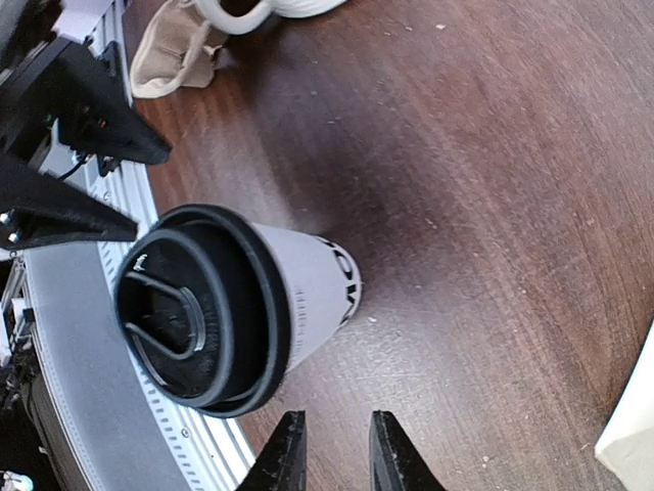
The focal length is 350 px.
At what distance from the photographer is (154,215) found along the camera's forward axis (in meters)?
0.305

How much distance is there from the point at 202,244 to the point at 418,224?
12.9 centimetres

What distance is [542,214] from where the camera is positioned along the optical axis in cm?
16.8

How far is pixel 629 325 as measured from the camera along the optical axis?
0.143 m

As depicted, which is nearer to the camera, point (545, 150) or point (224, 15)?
point (545, 150)

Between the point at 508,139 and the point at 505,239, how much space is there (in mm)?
57

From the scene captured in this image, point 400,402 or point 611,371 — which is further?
point 400,402

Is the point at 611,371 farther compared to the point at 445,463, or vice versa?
the point at 445,463

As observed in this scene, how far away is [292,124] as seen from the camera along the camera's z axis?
236 millimetres

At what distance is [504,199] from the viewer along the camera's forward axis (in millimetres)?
178

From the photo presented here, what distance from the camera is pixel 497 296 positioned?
7.08 inches

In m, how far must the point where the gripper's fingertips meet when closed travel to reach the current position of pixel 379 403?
0.132

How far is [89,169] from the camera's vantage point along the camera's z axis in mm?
372

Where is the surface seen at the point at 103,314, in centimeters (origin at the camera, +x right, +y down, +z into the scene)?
(-28.0, 8.7, 35.5)

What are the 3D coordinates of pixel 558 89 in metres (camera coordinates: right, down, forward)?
(0.132, -0.090, 0.159)

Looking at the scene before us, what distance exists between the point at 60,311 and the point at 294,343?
1.713ft

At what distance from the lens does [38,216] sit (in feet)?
0.405

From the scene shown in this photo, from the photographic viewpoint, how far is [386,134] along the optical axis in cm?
20.7

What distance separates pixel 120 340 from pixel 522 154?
423mm

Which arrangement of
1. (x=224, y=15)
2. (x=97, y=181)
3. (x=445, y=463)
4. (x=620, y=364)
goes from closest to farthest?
1. (x=620, y=364)
2. (x=445, y=463)
3. (x=224, y=15)
4. (x=97, y=181)

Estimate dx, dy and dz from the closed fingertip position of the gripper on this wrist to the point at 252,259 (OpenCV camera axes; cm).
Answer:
(-2.8, -4.9, 2.2)

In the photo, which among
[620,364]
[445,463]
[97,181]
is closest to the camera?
[620,364]

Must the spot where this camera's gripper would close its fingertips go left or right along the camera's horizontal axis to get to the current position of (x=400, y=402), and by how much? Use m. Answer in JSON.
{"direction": "right", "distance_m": 0.042}

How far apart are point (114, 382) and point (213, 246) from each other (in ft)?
1.229

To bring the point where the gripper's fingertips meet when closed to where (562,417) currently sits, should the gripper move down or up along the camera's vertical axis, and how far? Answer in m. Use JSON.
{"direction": "down", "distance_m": 0.051}

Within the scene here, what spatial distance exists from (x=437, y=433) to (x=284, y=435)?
0.521 ft

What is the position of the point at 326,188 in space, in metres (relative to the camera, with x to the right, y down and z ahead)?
(-0.004, -0.035, 0.225)
